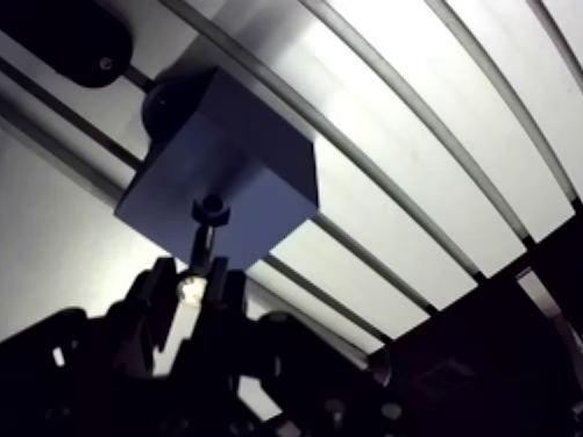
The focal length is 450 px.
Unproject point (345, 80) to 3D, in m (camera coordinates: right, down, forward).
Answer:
(0.031, -0.080, 0.248)

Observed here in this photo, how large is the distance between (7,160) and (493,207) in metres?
0.344

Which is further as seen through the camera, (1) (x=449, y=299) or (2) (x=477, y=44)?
(1) (x=449, y=299)

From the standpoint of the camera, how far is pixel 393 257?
1.059ft

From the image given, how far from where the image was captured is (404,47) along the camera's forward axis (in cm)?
23.5

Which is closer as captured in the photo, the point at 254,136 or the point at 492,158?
the point at 254,136

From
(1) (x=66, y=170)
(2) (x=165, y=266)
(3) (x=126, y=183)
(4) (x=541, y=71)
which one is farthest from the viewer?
(3) (x=126, y=183)

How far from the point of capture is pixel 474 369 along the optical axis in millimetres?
2030

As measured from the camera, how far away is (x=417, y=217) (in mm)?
313

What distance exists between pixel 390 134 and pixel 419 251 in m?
0.099

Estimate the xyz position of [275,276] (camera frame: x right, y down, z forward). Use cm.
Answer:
(-1.2, 4.3, 33.5)

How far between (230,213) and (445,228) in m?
0.166

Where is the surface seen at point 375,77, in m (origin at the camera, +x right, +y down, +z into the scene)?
(0.049, -0.082, 0.246)

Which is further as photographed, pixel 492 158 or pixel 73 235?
pixel 73 235

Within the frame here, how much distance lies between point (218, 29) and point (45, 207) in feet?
0.564

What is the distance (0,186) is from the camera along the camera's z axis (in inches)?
10.74

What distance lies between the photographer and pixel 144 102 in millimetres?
245

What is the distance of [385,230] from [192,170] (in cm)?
15.7

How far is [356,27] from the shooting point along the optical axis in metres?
0.229

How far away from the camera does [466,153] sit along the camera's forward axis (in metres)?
0.283

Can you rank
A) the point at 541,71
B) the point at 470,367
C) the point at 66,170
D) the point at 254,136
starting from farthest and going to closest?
the point at 470,367 → the point at 66,170 → the point at 541,71 → the point at 254,136

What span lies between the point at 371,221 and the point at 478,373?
2123 mm

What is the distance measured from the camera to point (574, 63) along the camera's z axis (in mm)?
238
